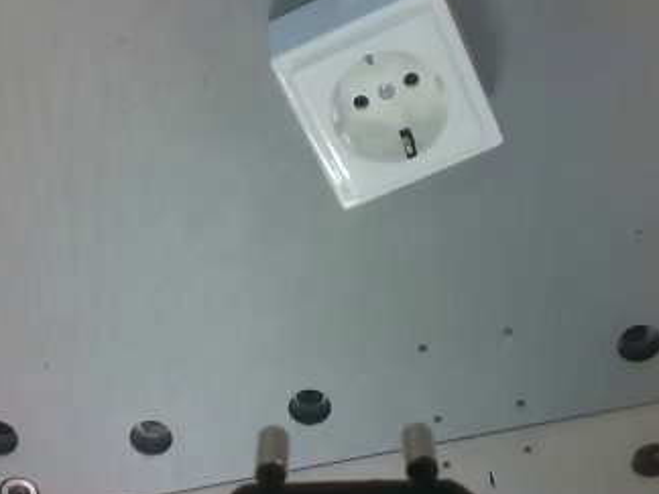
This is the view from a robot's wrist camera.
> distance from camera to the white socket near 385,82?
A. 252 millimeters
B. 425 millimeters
B
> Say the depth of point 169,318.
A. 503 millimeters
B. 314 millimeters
A
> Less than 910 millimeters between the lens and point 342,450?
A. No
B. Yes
B
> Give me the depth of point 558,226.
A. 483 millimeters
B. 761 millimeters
A
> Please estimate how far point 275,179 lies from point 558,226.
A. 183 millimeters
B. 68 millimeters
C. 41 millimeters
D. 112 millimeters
D
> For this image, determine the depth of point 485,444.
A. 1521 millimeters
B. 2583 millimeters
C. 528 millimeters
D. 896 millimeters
C
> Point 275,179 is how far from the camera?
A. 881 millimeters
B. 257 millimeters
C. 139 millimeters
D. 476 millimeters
D
